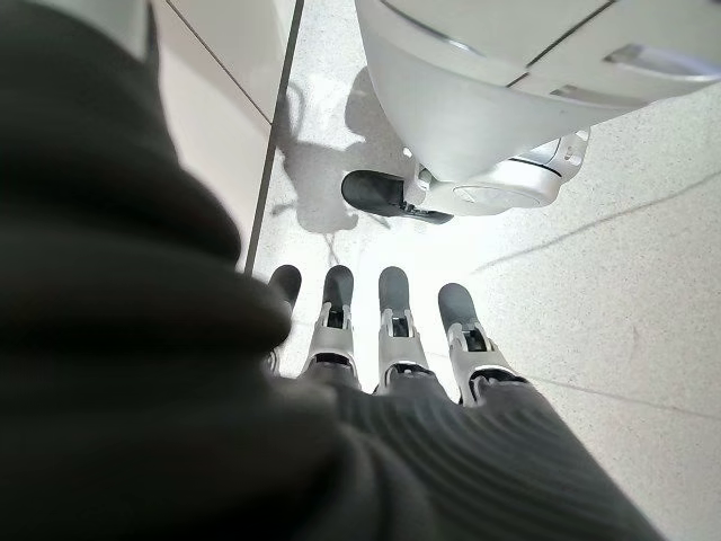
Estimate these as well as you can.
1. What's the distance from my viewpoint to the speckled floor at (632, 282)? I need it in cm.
52 cm
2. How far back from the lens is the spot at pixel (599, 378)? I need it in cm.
53 cm
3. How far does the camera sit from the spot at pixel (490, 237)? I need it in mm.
522 mm
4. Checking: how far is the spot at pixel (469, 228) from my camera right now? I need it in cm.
52 cm
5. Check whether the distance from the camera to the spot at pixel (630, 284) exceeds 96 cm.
no
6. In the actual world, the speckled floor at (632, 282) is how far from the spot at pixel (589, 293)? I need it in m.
0.07 m
